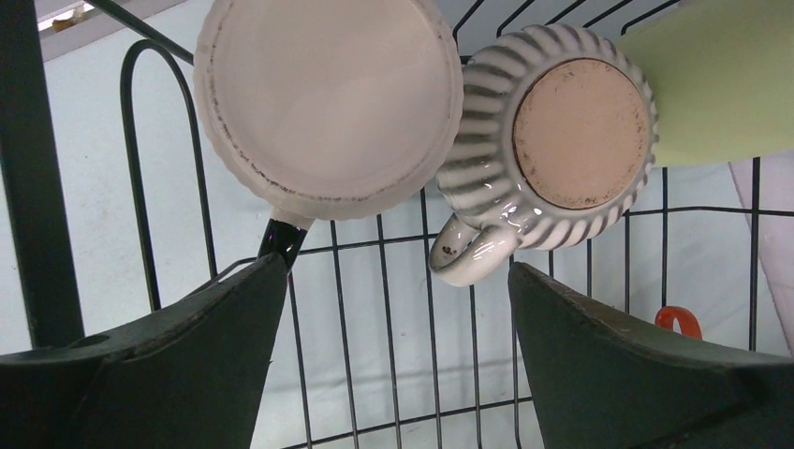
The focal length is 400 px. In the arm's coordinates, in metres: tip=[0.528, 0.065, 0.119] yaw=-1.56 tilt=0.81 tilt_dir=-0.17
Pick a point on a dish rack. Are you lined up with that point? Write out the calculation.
Dish rack: pixel (48, 275)
Spot straight below the gripper: (366, 241)
Gap right in the picture ≈ -0.088 m
Gap up in the picture ≈ 0.012 m (measured parallel to the ground, though from here the point appears below the landing spot)
Picture right, in the arm's axes = (cos(yaw), sin(yaw)) = (cos(-1.56), sin(-1.56)) = (0.011, -1.000)
Picture up, in the arm's axes = (-sin(yaw), cos(yaw)) = (1.000, 0.011)
Move = gap right × picture right + gap up × picture up = -0.088 × (0.011, -1.000) + 0.012 × (1.000, 0.011) = (0.011, 0.088) m
Target = tip + move = (0.528, 0.065) + (0.011, 0.088) = (0.539, 0.153) m
Length of the move = √(0.011² + 0.088²) = 0.089 m
Lined up (within 0.02 m)? 0.089 ≥ 0.02, so no
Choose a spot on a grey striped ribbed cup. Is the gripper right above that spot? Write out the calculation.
Grey striped ribbed cup: pixel (541, 177)
Spot straight below the gripper: (366, 241)
Gap right in the picture ≈ 0.058 m
Gap up in the picture ≈ 0.036 m
Picture right, in the arm's axes = (cos(yaw), sin(yaw)) = (cos(-1.56), sin(-1.56)) = (0.011, -1.000)
Picture up, in the arm's axes = (-sin(yaw), cos(yaw)) = (1.000, 0.011)
Move = gap right × picture right + gap up × picture up = 0.058 × (0.011, -1.000) + 0.036 × (1.000, 0.011) = (0.037, -0.058) m
Target = tip + move = (0.528, 0.065) + (0.037, -0.058) = (0.565, 0.007) m
Length of the move = √(0.037² + (-0.058)²) = 0.069 m
Lined up (within 0.02 m)? 0.069 ≥ 0.02, so no
